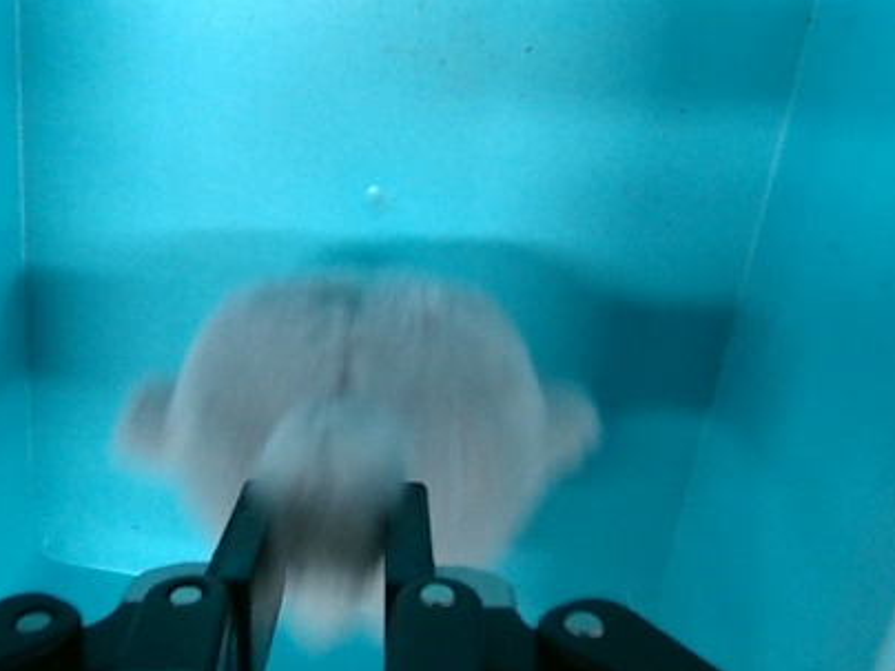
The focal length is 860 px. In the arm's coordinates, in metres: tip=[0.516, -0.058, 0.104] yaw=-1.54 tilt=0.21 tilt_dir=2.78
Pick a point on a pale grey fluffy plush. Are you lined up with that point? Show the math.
Pale grey fluffy plush: at (337, 386)
Spot straight below the gripper: (331, 564)
Gap right in the image ≈ -0.002 m
Gap up in the image ≈ 0.022 m
Image right, in the arm's axes = (cos(yaw), sin(yaw)) = (cos(-1.54), sin(-1.54)) = (0.031, -1.000)
Image up, in the arm's axes = (-sin(yaw), cos(yaw)) = (1.000, 0.031)
Move = gap right × image right + gap up × image up = -0.002 × (0.031, -1.000) + 0.022 × (1.000, 0.031) = (0.022, 0.003) m
Goal = tip + move = (0.516, -0.058) + (0.022, 0.003) = (0.538, -0.055) m
Distance to move = √(0.022² + 0.003²) = 0.022 m
Lined up (within 0.02 m)? 0.022 ≥ 0.02, so no
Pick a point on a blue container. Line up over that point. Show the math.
Blue container: at (661, 21)
Spot straight below the gripper: (331, 564)
Gap right in the image ≈ 0.078 m
Gap up in the image ≈ 0.097 m
Image right, in the arm's axes = (cos(yaw), sin(yaw)) = (cos(-1.54), sin(-1.54)) = (0.031, -1.000)
Image up, in the arm's axes = (-sin(yaw), cos(yaw)) = (1.000, 0.031)
Move = gap right × image right + gap up × image up = 0.078 × (0.031, -1.000) + 0.097 × (1.000, 0.031) = (0.099, -0.075) m
Goal = tip + move = (0.516, -0.058) + (0.099, -0.075) = (0.615, -0.133) m
Distance to move = √(0.099² + (-0.075)²) = 0.124 m
Lined up before moving (within 0.02 m)? 0.124 ≥ 0.02, so no
